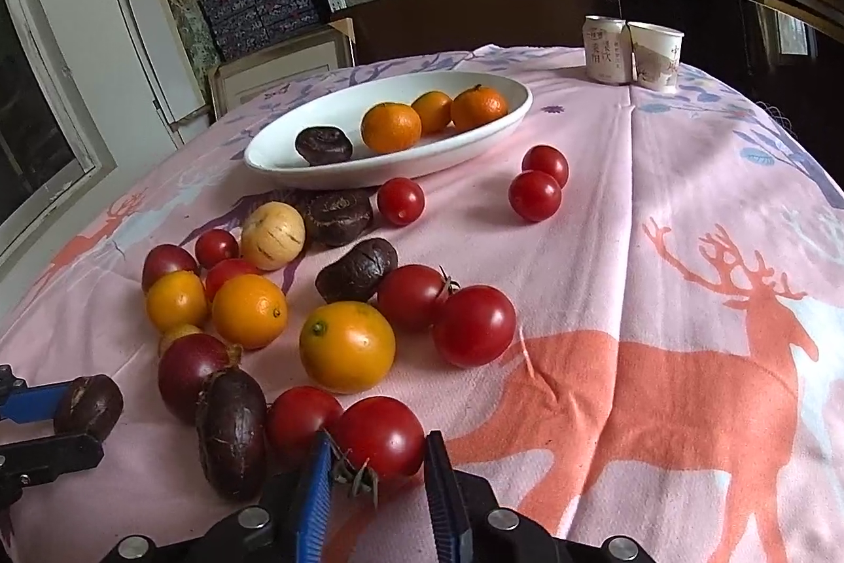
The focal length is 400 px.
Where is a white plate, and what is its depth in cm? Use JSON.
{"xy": [273, 156], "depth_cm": 33.5}
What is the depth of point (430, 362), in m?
0.162
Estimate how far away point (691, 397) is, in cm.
11.8
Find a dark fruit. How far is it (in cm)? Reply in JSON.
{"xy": [91, 404], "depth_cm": 14.1}
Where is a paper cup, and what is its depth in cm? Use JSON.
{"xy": [651, 62], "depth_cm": 31.2}
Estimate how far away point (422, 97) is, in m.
0.293
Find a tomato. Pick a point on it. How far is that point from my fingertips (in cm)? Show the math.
Where the fingertips would meet: pixel (383, 453), depth ~ 12.9 cm
Tomato: pixel (473, 330), depth ~ 14.4 cm
Ahead = object depth - fingertip depth = 14.4 - 12.9 = 1.5 cm
Right of the fingertips ~ 3.3 cm
Down from the fingertips ~ -4.0 cm
Total distance = sqrt(ahead**2 + right**2 + down**2) = sqrt(1.5**2 + 3.3**2 + (-4.0)**2) = 5.4 cm
